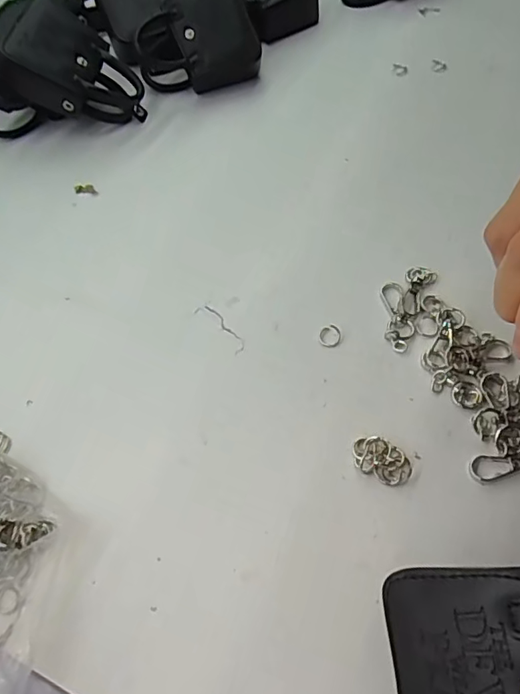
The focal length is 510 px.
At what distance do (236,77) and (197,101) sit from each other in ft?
0.13

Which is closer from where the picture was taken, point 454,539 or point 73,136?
point 454,539

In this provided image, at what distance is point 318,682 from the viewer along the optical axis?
0.21 m

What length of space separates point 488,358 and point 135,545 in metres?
0.21

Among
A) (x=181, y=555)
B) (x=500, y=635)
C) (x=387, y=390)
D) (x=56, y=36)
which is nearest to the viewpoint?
(x=500, y=635)

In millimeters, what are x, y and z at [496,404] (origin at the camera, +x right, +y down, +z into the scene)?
(125, 30, 269)

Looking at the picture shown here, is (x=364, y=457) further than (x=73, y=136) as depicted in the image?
No

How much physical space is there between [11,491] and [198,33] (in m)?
0.36

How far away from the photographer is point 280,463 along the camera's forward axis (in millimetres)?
265

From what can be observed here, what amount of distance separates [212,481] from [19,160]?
0.31m

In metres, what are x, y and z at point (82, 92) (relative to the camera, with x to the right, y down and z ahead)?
(-0.133, -0.191, 0.383)

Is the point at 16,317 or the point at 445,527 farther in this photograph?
the point at 16,317

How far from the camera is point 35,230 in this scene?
36.8cm

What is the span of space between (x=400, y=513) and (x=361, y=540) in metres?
0.02

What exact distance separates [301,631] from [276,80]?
1.346 feet

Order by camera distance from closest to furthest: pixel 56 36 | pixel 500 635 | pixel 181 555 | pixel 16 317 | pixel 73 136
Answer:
pixel 500 635 → pixel 181 555 → pixel 16 317 → pixel 56 36 → pixel 73 136

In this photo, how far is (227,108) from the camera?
1.385 ft

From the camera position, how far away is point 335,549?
24.0 centimetres

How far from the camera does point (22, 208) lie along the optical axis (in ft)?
1.24

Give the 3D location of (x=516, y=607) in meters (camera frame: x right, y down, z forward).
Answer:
(0.083, 0.084, 0.168)

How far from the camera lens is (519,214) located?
0.20 meters

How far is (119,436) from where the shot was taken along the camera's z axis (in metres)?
0.28

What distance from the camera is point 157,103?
43.5cm
